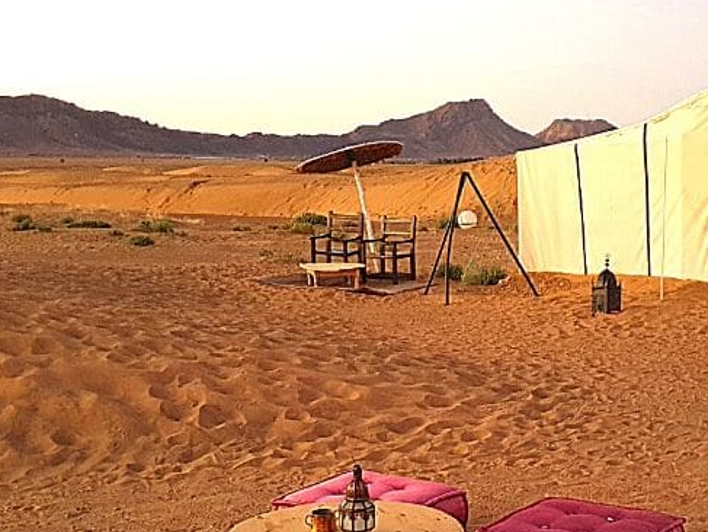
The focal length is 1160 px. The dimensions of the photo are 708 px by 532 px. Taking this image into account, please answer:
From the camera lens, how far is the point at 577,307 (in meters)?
14.8

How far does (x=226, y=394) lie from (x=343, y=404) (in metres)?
0.93

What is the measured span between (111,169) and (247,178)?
18652mm

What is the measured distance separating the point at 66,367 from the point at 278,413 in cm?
177

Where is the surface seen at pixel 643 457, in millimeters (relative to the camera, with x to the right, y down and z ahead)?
(1974, 1301, 7679)

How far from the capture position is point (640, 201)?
52.7 feet

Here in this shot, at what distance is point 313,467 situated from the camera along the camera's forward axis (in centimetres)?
780

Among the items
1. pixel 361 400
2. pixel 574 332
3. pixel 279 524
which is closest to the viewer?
pixel 279 524

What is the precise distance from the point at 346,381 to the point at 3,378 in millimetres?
2662

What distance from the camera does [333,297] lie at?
16.3m

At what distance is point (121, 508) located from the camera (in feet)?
23.0

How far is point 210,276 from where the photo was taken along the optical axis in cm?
1854

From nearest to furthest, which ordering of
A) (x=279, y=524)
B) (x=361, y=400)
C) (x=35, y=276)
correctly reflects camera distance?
(x=279, y=524)
(x=361, y=400)
(x=35, y=276)

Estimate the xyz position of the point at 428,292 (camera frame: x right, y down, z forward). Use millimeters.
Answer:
(1061, 386, 16523)

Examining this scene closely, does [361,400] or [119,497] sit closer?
[119,497]

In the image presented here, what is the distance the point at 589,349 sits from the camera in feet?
38.7

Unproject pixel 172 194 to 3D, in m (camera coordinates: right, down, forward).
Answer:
(-7.03, -2.74, 46.77)

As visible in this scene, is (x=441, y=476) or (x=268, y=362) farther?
(x=268, y=362)

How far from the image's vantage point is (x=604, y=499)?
6766 millimetres

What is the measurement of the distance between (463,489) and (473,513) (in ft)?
1.40

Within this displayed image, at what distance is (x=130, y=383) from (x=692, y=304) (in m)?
8.02

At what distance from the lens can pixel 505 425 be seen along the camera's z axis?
860 centimetres

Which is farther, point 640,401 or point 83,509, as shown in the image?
point 640,401
